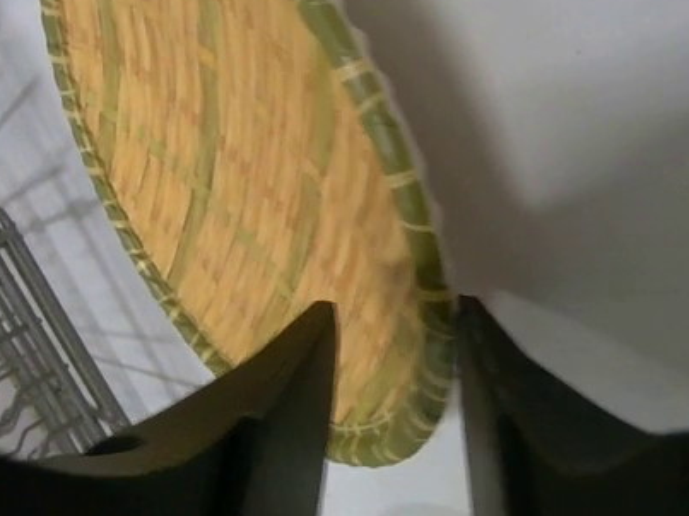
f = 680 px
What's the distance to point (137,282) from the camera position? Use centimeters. About 36.4 centimeters.
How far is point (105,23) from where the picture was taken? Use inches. Somewhere near 8.4 inches.
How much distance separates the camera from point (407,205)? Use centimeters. It's about 13.3 centimeters away.
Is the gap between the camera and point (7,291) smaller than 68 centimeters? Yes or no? yes
